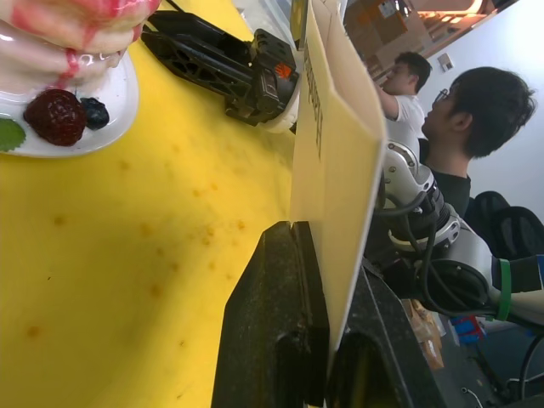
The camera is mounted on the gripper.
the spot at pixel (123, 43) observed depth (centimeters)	13
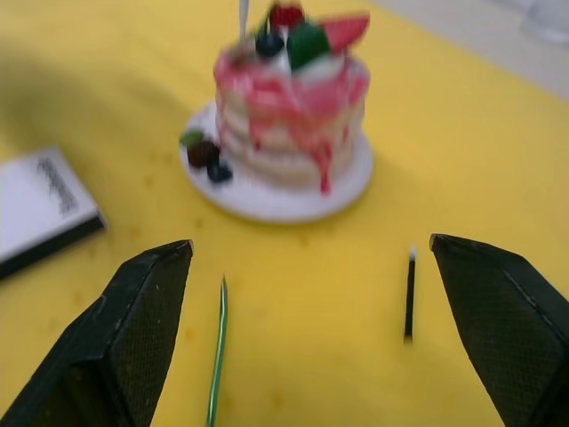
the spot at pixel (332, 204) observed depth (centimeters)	20
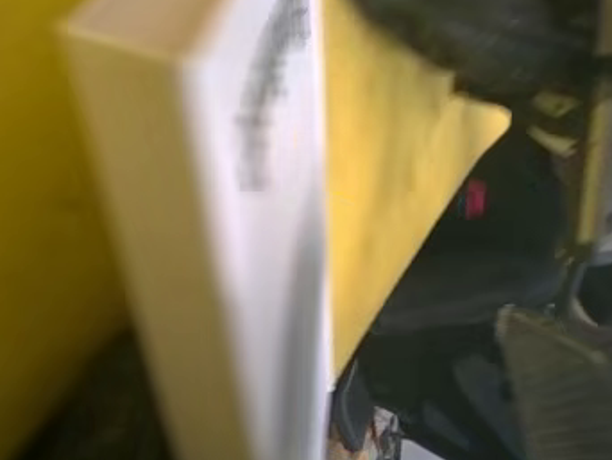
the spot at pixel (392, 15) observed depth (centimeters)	14
